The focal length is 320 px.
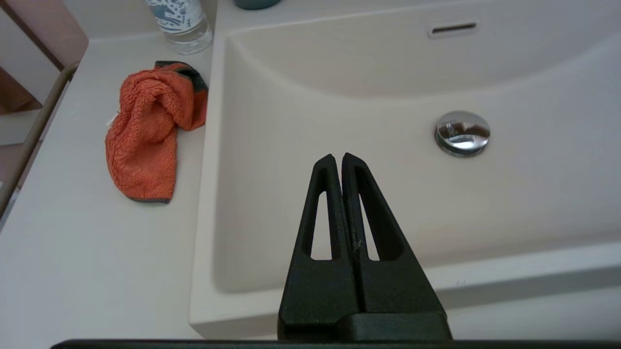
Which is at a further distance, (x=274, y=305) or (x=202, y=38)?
(x=202, y=38)

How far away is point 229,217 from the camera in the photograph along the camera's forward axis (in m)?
0.260

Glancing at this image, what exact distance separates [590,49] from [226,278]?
54.6 cm

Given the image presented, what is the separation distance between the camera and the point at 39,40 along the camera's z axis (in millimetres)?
556

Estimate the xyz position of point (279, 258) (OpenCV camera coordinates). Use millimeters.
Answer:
(-28, 73, 291)

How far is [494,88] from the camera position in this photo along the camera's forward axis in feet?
1.401

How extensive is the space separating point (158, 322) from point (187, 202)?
0.110 meters

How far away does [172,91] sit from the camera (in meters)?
0.323

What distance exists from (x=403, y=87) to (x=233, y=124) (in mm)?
249

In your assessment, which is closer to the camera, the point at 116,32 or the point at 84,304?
the point at 84,304

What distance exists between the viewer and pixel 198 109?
1.195 ft

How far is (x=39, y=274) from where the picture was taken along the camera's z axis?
0.923 feet

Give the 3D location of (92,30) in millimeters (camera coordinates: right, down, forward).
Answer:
(-345, -235, 495)

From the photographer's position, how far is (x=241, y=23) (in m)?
0.390

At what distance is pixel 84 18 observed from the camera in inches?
19.34

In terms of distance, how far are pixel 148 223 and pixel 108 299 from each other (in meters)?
0.071
